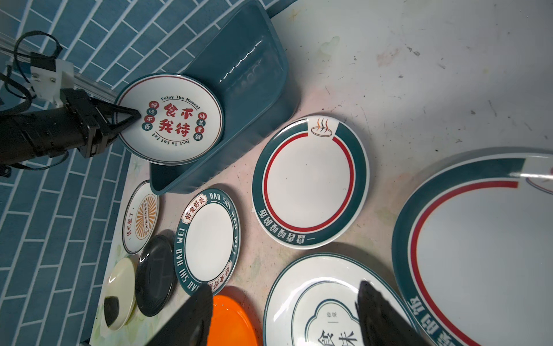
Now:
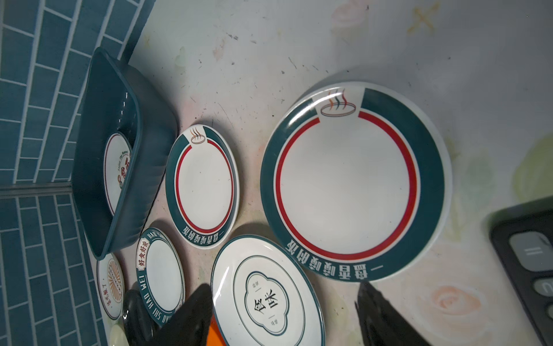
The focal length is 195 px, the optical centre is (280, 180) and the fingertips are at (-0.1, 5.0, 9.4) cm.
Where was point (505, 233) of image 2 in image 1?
out of view
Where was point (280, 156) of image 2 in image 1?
[437, 199]
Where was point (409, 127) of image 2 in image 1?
out of view
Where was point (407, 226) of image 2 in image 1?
out of view
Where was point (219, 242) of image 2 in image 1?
[305, 246]
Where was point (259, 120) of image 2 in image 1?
[413, 146]
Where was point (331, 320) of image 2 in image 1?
out of view
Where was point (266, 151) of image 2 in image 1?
[423, 185]
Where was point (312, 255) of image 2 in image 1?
[442, 329]
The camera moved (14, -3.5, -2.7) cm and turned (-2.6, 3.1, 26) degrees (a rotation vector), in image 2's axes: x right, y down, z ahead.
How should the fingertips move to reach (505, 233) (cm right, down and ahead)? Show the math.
In image 1: out of view, so can't triangulate
Estimated depth ≈ 13.6 cm
Right of the camera ≈ 15.8 cm
Down from the camera ≈ 3.4 cm
Offset = (right, down, depth) − fingertips = (15.8, 3.4, 13.6) − (-0.1, 5.0, 9.4) = (15.9, -1.6, 4.2) cm
If I closed now, would that point be between the fingertips? no
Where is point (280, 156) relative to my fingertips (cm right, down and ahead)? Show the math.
In image 1: (437, 199)
Lens distortion: small
Without the rotation = (437, 199) rotated by (2.6, -3.1, -26) degrees = (412, 124)
Parallax in x = 412 − 280 = 132 px
Pixels from centre = 412 − 280 = 132 px
Depth = (focal length × move right − pixels from centre × move ahead) / parallax = (195 × 14 − 132 × (-2.7)) / 132 = (2730 − (-356.4)) / 132 = 3086.4 / 132 = 23.4 cm
Right of the camera ≈ 0.0 cm
Down from the camera ≈ -2.7 cm
Offset = (right, down, depth) − fingertips = (0.0, -2.7, 23.4) − (-0.1, 5.0, 9.4) = (0.1, -7.7, 14.0) cm
If I closed now, would that point be between the fingertips? no
